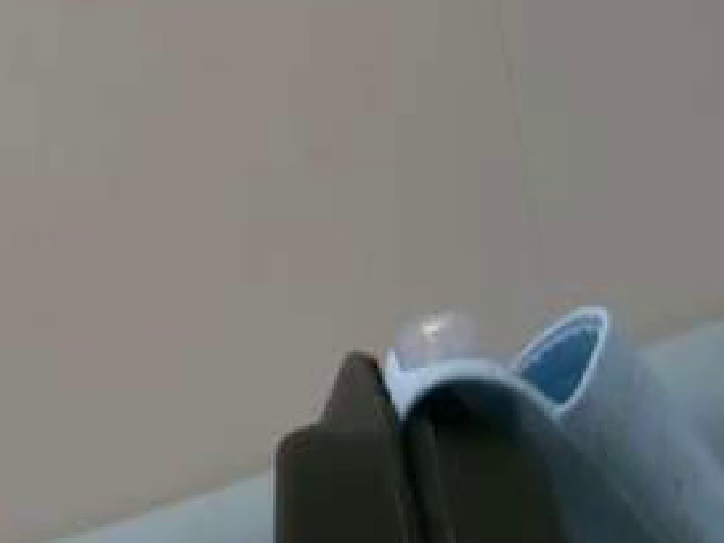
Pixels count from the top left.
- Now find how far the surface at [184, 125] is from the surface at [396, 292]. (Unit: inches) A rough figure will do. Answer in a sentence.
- In the real scene, the surface at [396, 292] and the surface at [184, 125] are separated by 8 inches, point to point.
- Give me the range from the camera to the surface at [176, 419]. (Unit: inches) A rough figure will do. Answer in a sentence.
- Along the camera's viewing axis, the surface at [176, 419] is 28 inches out.
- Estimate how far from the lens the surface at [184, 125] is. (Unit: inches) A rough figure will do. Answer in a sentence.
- Judging by eye, the surface at [184, 125] is 27 inches from the camera.
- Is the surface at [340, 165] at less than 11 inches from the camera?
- No.
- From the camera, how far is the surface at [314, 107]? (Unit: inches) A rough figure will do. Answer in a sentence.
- In camera coordinates, the surface at [314, 107] has a depth of 27 inches.
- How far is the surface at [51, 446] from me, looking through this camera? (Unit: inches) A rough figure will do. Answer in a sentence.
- From where the picture was taken, the surface at [51, 446] is about 28 inches away.
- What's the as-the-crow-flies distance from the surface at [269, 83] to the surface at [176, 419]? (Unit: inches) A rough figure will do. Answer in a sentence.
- Between the surface at [269, 83] and the surface at [176, 419], the distance is 9 inches.
